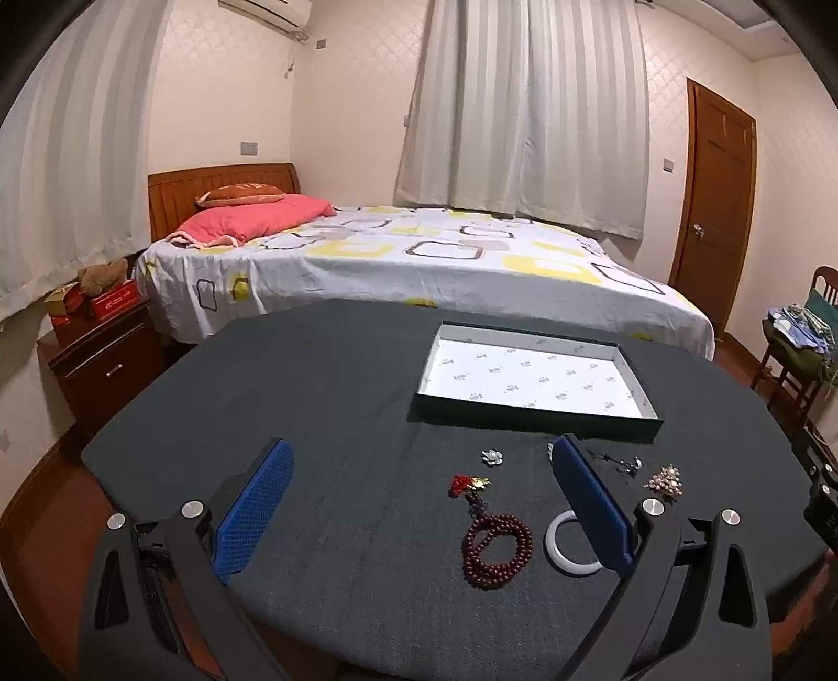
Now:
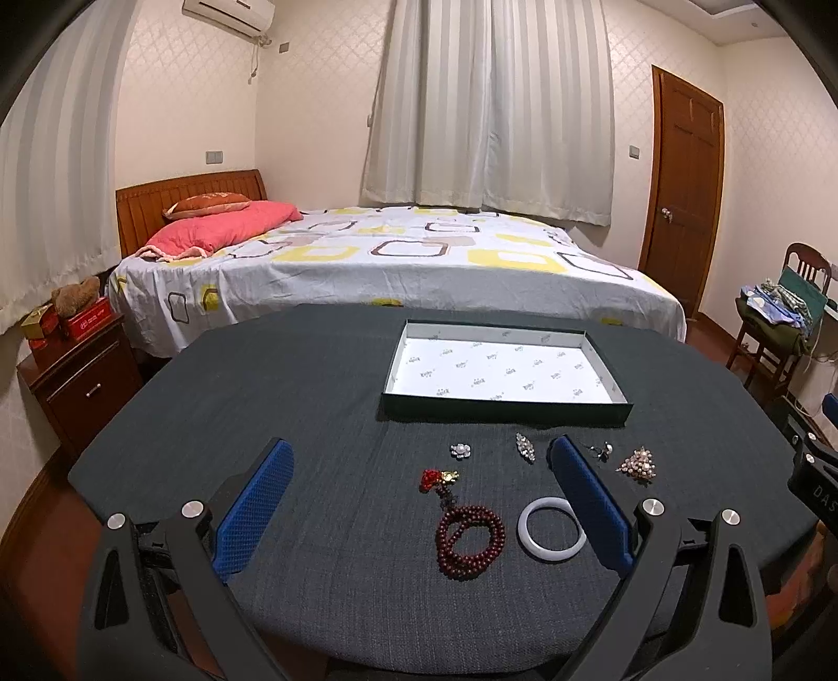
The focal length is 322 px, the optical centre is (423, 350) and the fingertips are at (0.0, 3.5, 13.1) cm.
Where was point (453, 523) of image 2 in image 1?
[481, 530]
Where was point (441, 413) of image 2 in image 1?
[474, 417]
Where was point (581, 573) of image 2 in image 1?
[604, 589]
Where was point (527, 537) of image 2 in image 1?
[554, 549]
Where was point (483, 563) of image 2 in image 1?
[509, 573]
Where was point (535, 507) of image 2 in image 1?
[564, 519]
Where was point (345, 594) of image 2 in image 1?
[367, 599]
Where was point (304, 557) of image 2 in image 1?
[325, 558]
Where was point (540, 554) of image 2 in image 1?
[566, 567]
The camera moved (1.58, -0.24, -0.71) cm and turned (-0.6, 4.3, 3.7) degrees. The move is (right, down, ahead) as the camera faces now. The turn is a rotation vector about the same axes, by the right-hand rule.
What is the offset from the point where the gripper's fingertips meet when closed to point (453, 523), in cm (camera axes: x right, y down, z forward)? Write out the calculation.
Match in image 1: (481, 530)
Lens distortion: too large to triangulate
Estimated depth: about 26.5 cm
Right of the camera: about 2.8 cm
Down from the camera: about 15.9 cm
From the fingertips = (right, down, depth) - fingertips = (2.8, 15.9, 26.5) - (0.0, 3.5, 13.1) = (2.8, 12.4, 13.4) cm
Between the fingers? no
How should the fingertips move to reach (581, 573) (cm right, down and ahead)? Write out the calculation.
Match in image 1: (604, 589)
Lens distortion: too large to triangulate
Estimated depth: about 20.6 cm
Right of the camera: about 13.9 cm
Down from the camera: about 19.5 cm
From the fingertips = (right, down, depth) - fingertips = (13.9, 19.5, 20.6) - (0.0, 3.5, 13.1) = (13.9, 16.0, 7.5) cm
Between the fingers? no
